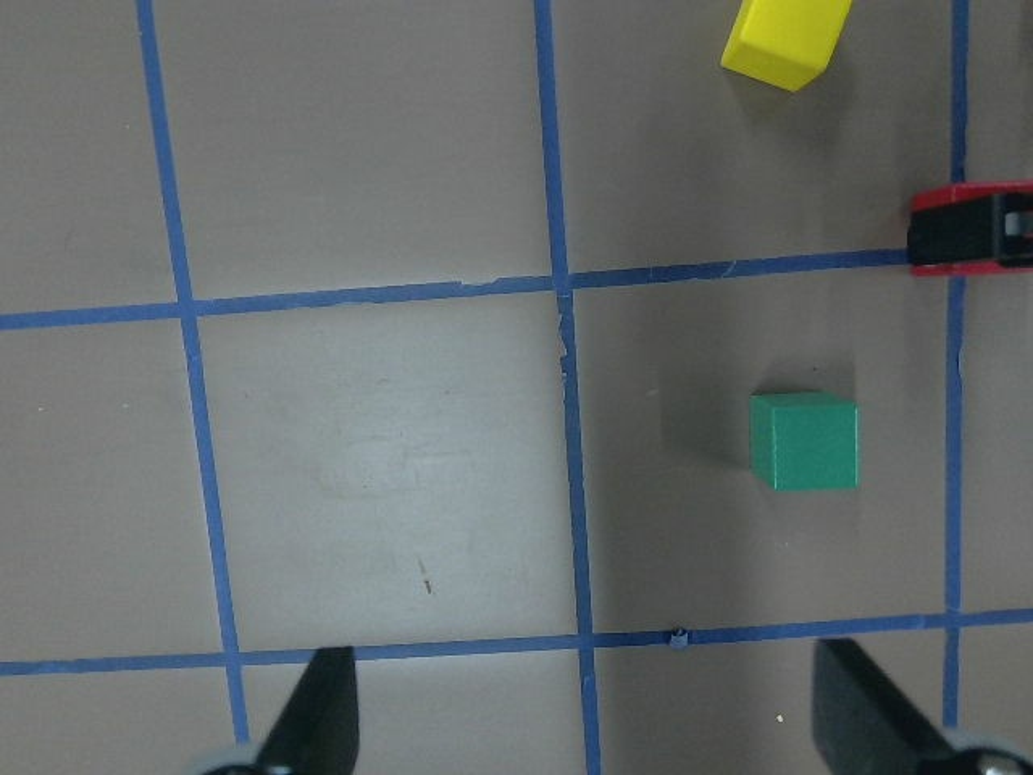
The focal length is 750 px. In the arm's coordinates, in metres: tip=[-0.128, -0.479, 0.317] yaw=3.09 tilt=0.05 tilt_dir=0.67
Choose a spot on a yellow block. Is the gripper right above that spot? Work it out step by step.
Yellow block: pixel (783, 39)
Going straight down, the gripper lands at: (559, 410)
Error right in the image ≈ 0.118 m
Error up in the image ≈ 0.207 m
Image right, in the arm's axes = (cos(yaw), sin(yaw)) = (cos(3.09), sin(3.09)) = (-0.999, 0.052)
Image up, in the arm's axes = (-sin(yaw), cos(yaw)) = (-0.052, -0.999)
Move = error right × image right + error up × image up = 0.118 × (-0.999, 0.052) + 0.207 × (-0.052, -0.999) = (-0.129, -0.201) m
Goal = tip + move = (-0.128, -0.479) + (-0.129, -0.201) = (-0.257, -0.680) m
Length of the move = √((-0.129)² + (-0.201)²) = 0.239 m
Lined up (within 0.02 m)? 0.239 ≥ 0.02, so no
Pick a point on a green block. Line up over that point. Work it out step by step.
Green block: pixel (801, 431)
Going straight down, the gripper lands at: (559, 410)
Error right in the image ≈ 0.137 m
Error up in the image ≈ -0.005 m
Image right, in the arm's axes = (cos(yaw), sin(yaw)) = (cos(3.09), sin(3.09)) = (-0.999, 0.052)
Image up, in the arm's axes = (-sin(yaw), cos(yaw)) = (-0.052, -0.999)
Move = error right × image right + error up × image up = 0.137 × (-0.999, 0.052) + (-0.005) × (-0.052, -0.999) = (-0.137, 0.012) m
Goal = tip + move = (-0.128, -0.479) + (-0.137, 0.012) = (-0.265, -0.467) m
Length of the move = √((-0.137)² + 0.012²) = 0.138 m
Already lined up (within 0.02 m)? 0.138 ≥ 0.02, so no
